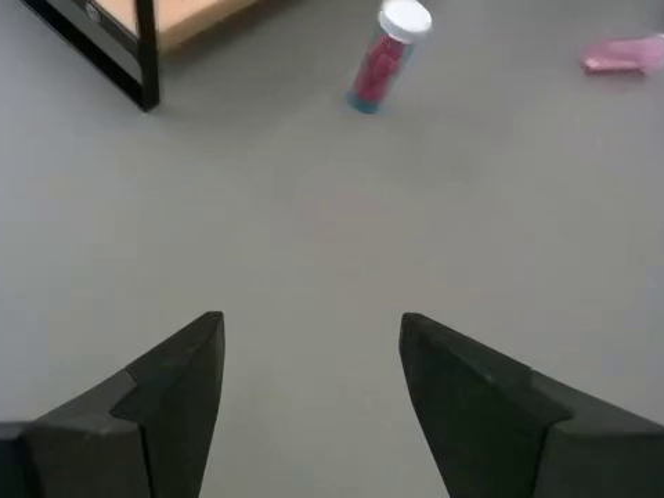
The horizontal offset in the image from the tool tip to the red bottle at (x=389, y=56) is 2.0 in right.
